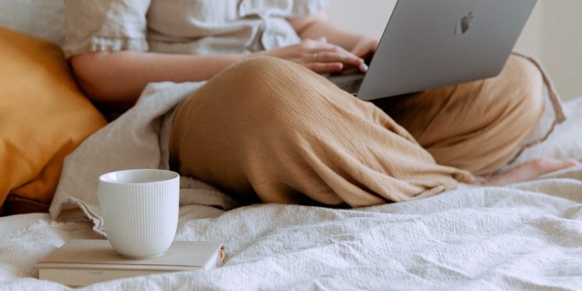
How far is the white ceramic mug at x=140, y=210 from where the picture was taken? Reply in plain English.
I'd say 116.6 centimeters.
Camera distance of the closed notebook at x=116, y=266? Reply in plain English.
Roughly 116.2 centimeters from the viewpoint.
To grasp the white ceramic mug at x=140, y=210, what opening width is needed? Reply in plain English.
My estimate is 8.6 centimeters.
How long is the closed notebook at x=116, y=266 please? Reply in plain English.
Somewhere around 21.2 centimeters.
